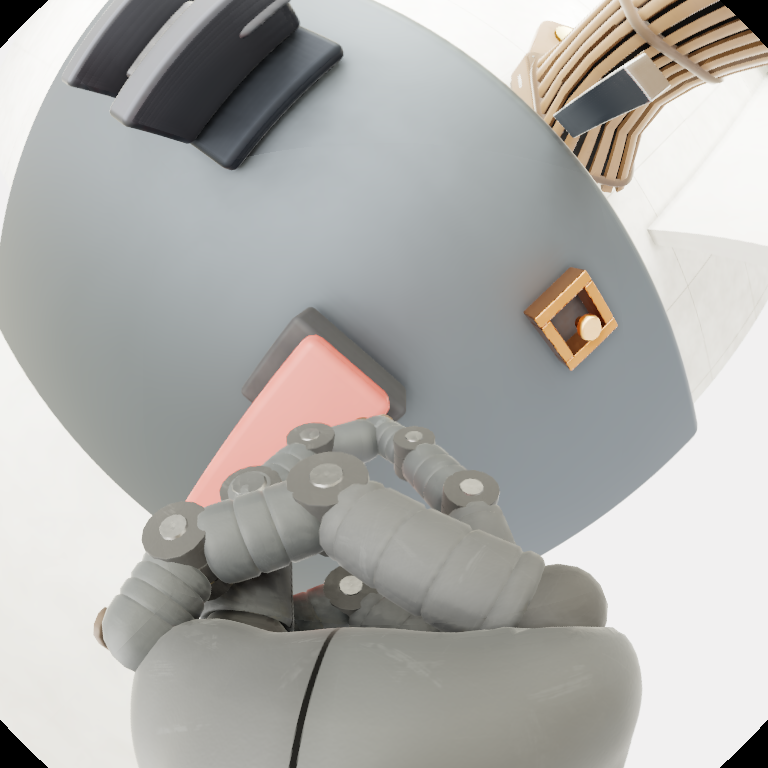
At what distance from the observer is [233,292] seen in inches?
10.89

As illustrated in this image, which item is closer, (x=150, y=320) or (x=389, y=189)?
(x=389, y=189)

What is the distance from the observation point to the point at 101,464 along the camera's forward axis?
1.413 feet

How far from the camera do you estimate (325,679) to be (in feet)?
0.069

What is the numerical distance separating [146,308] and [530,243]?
42.6 centimetres

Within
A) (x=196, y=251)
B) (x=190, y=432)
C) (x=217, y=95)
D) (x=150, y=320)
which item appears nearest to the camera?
(x=217, y=95)

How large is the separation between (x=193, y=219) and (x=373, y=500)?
13.07 inches

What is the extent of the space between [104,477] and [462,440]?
2052 millimetres

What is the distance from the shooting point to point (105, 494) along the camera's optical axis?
3.905 ft

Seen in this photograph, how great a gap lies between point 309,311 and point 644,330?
36.6 cm

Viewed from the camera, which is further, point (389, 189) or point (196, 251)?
point (196, 251)

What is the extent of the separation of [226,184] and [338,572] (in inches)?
12.73

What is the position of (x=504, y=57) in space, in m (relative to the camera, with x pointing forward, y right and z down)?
(0.597, 0.441, -1.194)

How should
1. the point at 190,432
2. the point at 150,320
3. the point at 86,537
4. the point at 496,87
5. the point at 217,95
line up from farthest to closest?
the point at 86,537 → the point at 190,432 → the point at 150,320 → the point at 496,87 → the point at 217,95

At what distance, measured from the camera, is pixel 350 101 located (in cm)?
19.2

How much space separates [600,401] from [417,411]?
0.224m

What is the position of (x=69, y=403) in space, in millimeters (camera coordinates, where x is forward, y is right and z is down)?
(370, -608, 38)

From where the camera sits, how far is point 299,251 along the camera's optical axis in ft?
0.845

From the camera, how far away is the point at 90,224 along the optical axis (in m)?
0.235

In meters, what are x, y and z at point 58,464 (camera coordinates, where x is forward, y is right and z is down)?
(1.014, -1.892, 0.468)

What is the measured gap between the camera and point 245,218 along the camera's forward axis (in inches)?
9.60

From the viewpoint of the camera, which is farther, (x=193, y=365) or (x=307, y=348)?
(x=193, y=365)

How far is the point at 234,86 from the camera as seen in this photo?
6.15 inches
